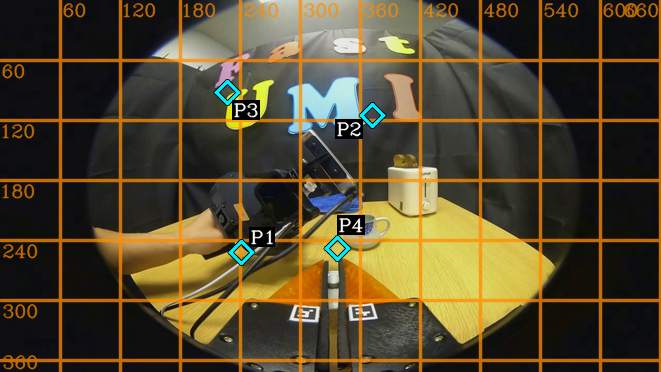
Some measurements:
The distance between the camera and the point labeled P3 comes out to sixty-six centimetres.
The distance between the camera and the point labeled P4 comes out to thirty-five centimetres.
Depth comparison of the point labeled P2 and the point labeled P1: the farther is the point labeled P2.
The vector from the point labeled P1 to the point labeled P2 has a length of seventy-four centimetres.
